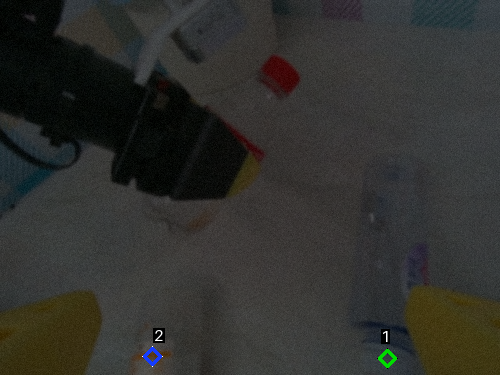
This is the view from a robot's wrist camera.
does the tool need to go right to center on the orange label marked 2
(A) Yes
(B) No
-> (B)
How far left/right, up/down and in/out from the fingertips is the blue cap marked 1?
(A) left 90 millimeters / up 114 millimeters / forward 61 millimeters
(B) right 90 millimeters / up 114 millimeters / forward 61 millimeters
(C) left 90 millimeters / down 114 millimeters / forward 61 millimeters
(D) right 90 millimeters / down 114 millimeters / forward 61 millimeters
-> (D)
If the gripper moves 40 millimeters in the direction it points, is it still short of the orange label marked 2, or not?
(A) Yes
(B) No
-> (A)
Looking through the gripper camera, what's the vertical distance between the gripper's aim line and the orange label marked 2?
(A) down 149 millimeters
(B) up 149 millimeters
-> (A)
